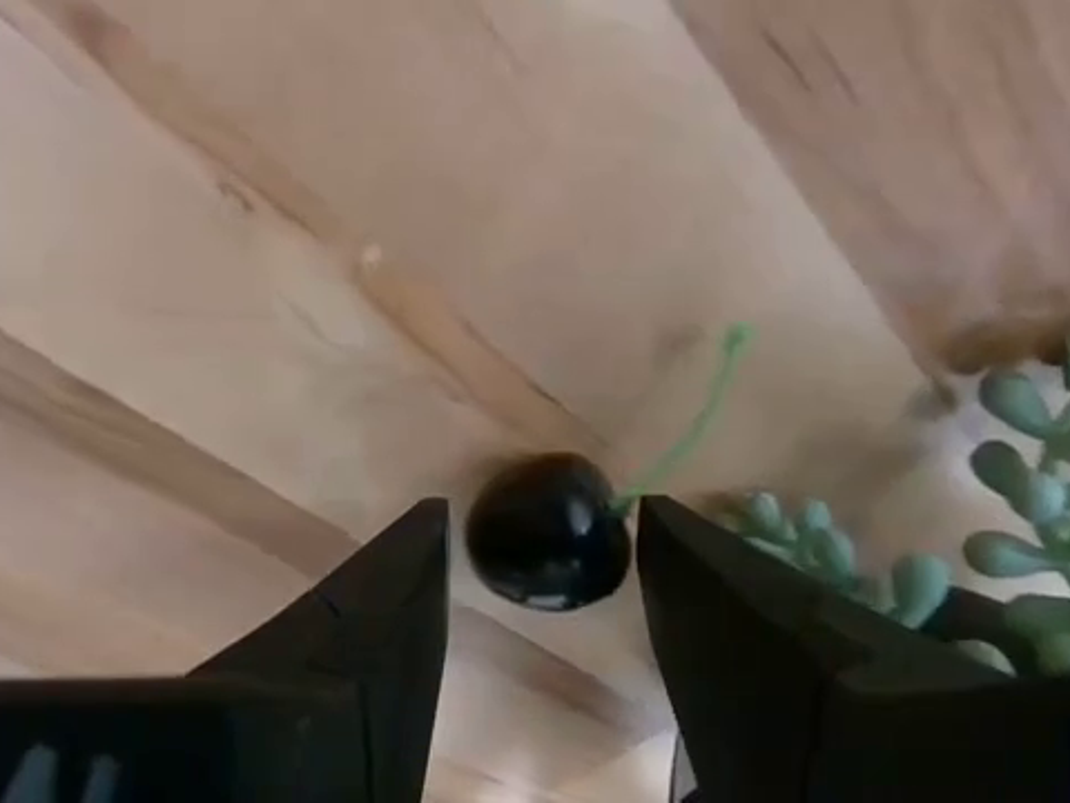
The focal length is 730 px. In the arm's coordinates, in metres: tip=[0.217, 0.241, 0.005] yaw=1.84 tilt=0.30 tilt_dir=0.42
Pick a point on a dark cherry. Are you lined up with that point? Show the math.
Dark cherry: pixel (542, 531)
Spot straight below the gripper: (550, 513)
Gap right in the picture ≈ -0.002 m
Gap up in the picture ≈ -0.003 m
Picture right, in the arm's axes = (cos(yaw), sin(yaw)) = (cos(1.84), sin(1.84)) = (-0.266, 0.964)
Picture up, in the arm's axes = (-sin(yaw), cos(yaw)) = (-0.964, -0.266)
Move = gap right × picture right + gap up × picture up = -0.002 × (-0.266, 0.964) + (-0.003) × (-0.964, -0.266) = (0.003, -0.001) m
New position = tip + move = (0.217, 0.241) + (0.003, -0.001) = (0.220, 0.240) m
Length of the move = √(0.003² + (-0.001)²) = 0.003 m
Lined up (within 0.02 m)? 0.003 < 0.02, so yes
